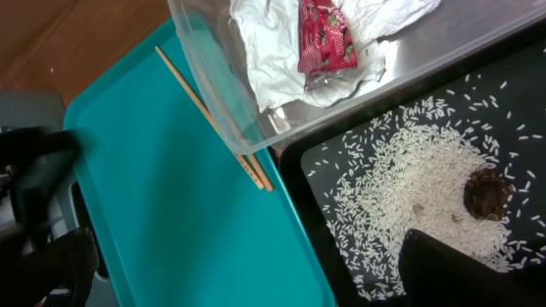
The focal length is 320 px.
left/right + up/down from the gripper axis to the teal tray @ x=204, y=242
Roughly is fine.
left 5 centimeters, down 23 centimeters
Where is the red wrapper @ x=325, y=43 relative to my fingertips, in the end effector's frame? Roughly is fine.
right 7 centimeters, up 2 centimeters, forward 22 centimeters
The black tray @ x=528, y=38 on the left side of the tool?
nope
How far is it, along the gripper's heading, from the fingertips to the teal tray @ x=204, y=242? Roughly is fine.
about 23 centimeters
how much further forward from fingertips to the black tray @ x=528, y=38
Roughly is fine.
about 20 centimeters
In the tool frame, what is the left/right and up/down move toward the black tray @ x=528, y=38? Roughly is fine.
right 23 centimeters, up 3 centimeters
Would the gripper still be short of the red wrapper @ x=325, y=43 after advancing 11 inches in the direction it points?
nope
